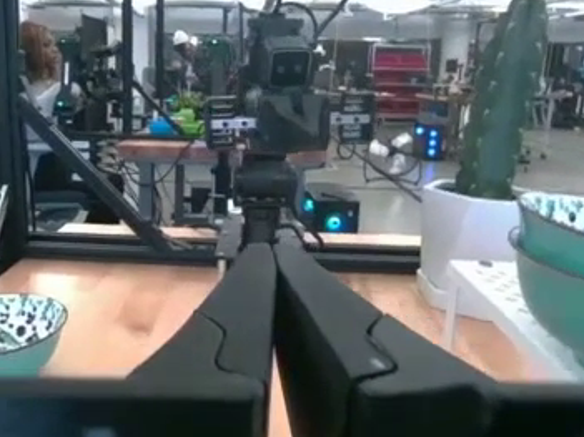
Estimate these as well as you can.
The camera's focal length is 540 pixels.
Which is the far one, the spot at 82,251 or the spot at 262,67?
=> the spot at 82,251
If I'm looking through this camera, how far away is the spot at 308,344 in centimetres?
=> approximately 8.0 cm
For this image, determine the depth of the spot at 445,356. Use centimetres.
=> approximately 6.8 cm
